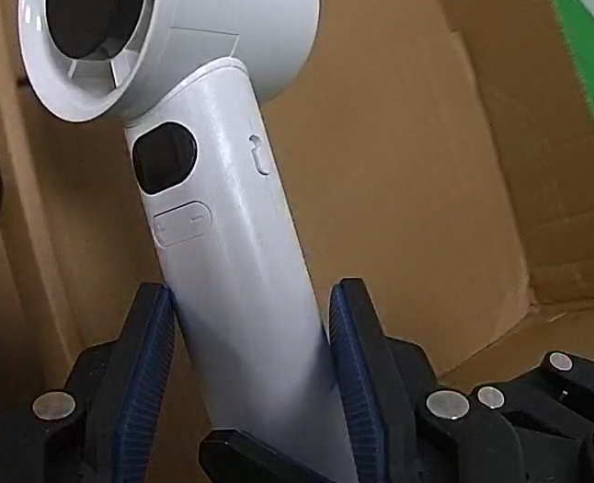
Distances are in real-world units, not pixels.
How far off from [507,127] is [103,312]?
0.231 metres

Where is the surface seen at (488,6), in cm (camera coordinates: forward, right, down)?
(28.0, 10.9, -12.5)

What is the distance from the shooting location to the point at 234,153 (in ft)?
0.365

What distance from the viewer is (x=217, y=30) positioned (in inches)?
4.22

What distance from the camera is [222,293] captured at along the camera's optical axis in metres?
0.112

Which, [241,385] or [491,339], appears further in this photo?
[491,339]

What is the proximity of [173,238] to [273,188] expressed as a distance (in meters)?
0.023

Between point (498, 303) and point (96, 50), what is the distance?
10.19 inches

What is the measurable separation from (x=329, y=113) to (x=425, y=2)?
0.355 feet

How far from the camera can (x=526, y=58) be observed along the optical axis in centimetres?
27.2

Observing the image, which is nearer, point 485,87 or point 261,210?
point 261,210

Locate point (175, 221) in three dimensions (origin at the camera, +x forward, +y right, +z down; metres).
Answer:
(0.114, -0.025, -0.004)

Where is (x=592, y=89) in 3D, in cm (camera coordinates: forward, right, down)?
(50.2, 30.4, -14.1)

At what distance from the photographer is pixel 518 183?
0.300 m

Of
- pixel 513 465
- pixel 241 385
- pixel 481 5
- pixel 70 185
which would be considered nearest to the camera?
pixel 513 465

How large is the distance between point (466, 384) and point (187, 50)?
8.20 inches

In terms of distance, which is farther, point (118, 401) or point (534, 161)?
point (534, 161)

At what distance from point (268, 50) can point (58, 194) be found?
4.02 inches

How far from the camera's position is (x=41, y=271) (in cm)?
13.2

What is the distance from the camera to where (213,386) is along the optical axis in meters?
0.117

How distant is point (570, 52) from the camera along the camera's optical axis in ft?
0.822

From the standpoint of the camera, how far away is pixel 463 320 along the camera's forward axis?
282mm

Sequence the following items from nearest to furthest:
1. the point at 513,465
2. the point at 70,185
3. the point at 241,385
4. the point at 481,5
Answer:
1. the point at 513,465
2. the point at 241,385
3. the point at 70,185
4. the point at 481,5
